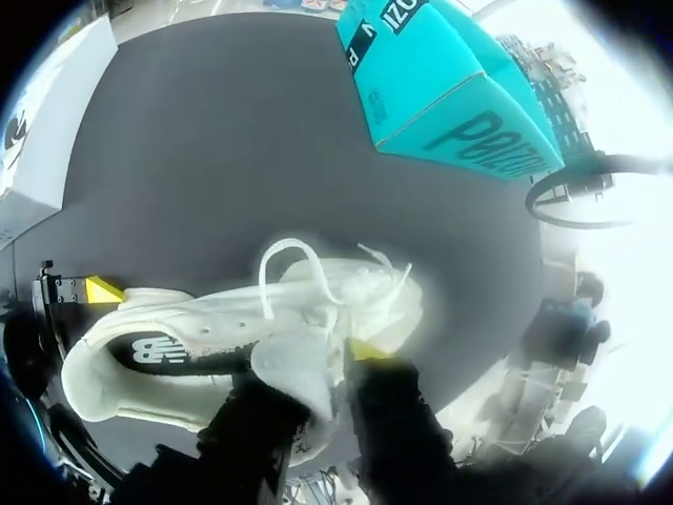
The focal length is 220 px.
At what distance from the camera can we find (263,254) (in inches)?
7.42

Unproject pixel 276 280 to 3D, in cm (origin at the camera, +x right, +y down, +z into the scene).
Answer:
(-4.7, 2.2, 19.1)

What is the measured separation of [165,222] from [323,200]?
5.95 inches

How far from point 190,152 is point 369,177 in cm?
18.6

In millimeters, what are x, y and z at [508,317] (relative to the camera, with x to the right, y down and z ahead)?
(377, 131, 341)

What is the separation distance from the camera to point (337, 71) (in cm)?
21.9

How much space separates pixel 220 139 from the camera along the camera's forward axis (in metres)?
0.174

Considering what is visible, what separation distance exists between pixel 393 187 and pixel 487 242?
0.694 feet

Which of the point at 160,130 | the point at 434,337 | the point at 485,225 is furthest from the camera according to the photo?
the point at 485,225

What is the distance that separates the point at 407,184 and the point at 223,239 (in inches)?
8.24

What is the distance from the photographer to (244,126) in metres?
0.182

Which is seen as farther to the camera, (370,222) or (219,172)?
(370,222)

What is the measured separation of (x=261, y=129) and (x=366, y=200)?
131mm

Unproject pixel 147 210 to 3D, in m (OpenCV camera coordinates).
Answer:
(-0.167, -0.040, 0.150)

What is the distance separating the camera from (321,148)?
0.686 ft

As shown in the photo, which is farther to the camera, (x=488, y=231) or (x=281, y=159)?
(x=488, y=231)

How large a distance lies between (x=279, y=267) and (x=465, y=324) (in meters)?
0.282

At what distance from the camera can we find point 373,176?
229mm

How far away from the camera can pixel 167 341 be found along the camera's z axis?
11.7 centimetres

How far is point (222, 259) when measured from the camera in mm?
176

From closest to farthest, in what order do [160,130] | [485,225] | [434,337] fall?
1. [160,130]
2. [434,337]
3. [485,225]

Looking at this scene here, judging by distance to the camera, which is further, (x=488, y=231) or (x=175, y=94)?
(x=488, y=231)

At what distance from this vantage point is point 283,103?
19.6 centimetres
